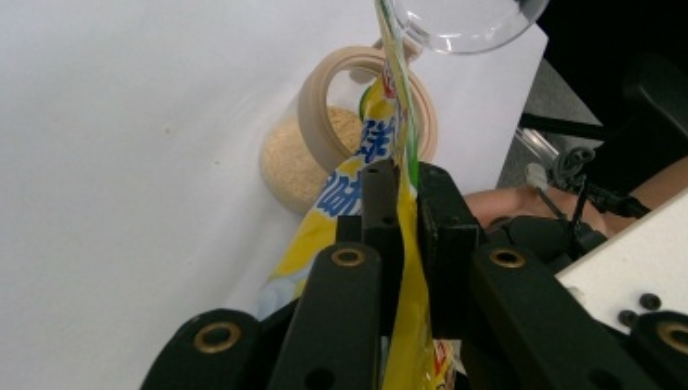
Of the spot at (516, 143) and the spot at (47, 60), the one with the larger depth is the spot at (516, 143).
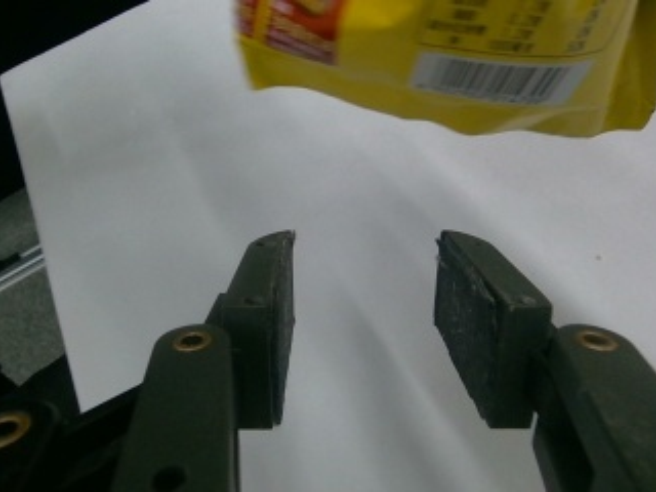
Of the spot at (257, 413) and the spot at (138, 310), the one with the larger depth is the spot at (138, 310).
